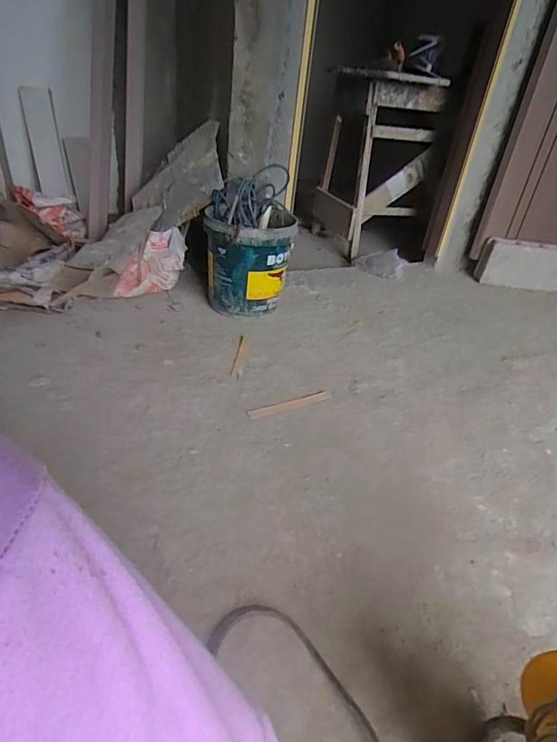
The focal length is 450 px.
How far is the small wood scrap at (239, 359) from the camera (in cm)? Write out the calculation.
Edges: (244, 335), (234, 377)
Physical size ≈ 12.7 cm
Size in pixels = √((244 − 234)² + (377 − 335)²) = 43 px
Depth = focal length × physical size / size in pixels = 450 × 12.7 / 43 = 132.9 cm
